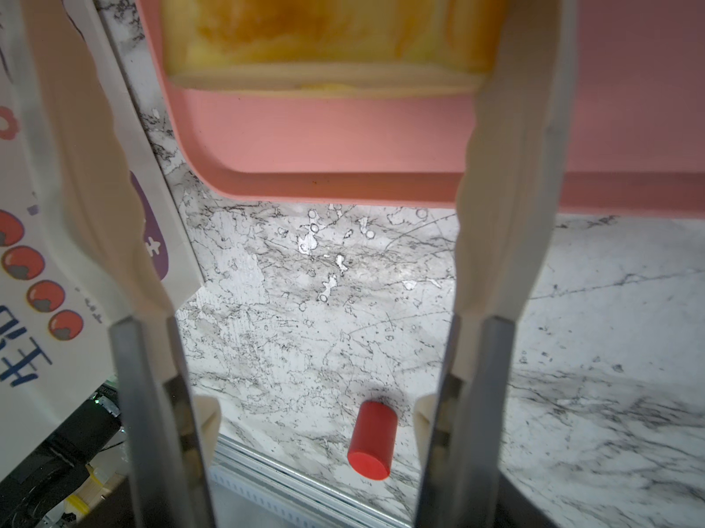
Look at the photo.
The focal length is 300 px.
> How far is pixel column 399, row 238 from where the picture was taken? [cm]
16.0 cm.
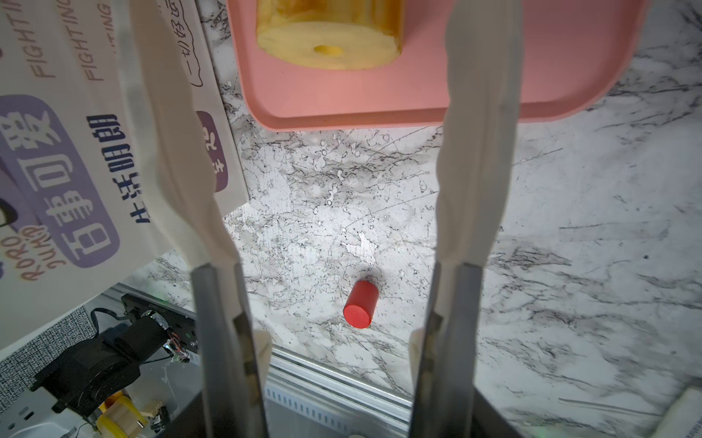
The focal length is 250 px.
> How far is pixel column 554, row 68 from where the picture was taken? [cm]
15.5 cm.
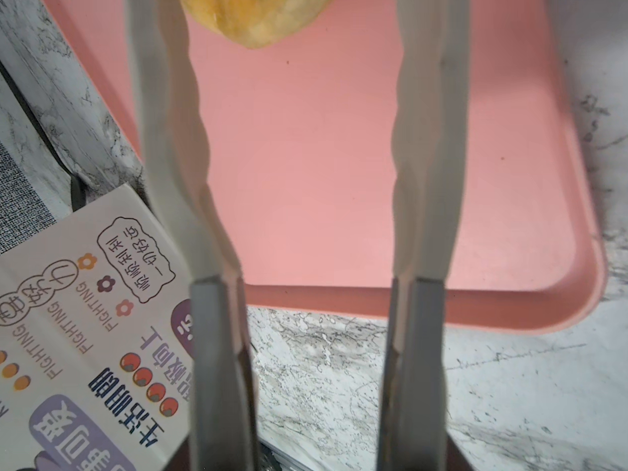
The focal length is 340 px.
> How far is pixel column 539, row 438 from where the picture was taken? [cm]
19.1 cm.
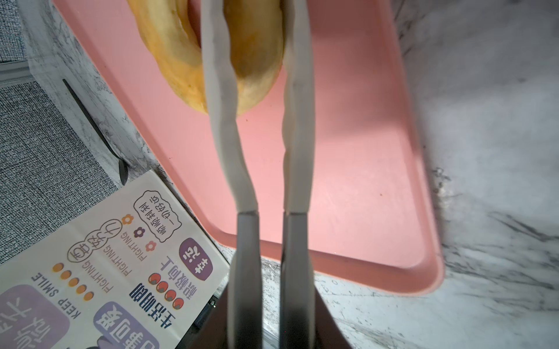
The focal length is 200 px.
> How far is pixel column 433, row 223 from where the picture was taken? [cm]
9.2 cm.
